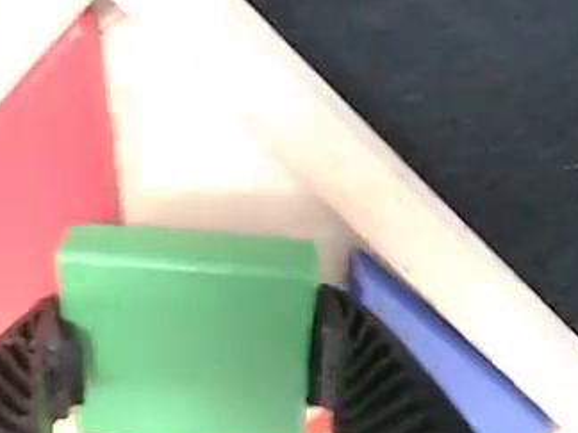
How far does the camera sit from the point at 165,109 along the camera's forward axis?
11.4 cm

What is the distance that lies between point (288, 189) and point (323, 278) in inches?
0.71

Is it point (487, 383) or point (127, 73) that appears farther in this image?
point (487, 383)

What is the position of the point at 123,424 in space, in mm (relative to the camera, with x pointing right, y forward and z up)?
(-26, 127, -33)

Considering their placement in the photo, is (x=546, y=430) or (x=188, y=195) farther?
(x=546, y=430)

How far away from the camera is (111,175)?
11.8cm

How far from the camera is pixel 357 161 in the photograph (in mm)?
117

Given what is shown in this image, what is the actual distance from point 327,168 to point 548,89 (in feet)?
0.105

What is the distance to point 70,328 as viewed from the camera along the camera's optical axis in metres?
0.118

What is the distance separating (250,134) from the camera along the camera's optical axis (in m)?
0.117

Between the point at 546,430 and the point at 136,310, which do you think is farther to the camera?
the point at 546,430

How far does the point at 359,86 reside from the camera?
114 millimetres

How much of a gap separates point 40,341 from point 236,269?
30mm

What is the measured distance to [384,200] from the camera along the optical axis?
0.121m

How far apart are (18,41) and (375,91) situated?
4.9 cm

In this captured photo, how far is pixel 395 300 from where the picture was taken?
0.416 feet

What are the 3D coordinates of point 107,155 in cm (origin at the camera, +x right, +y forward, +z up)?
(-2.6, 11.6, 0.9)

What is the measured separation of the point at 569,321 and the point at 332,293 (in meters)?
0.044

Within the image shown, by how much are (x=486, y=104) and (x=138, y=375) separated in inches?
2.54

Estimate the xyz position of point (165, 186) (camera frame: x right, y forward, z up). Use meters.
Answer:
(-0.019, 0.121, 0.005)

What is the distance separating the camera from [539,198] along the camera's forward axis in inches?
4.93
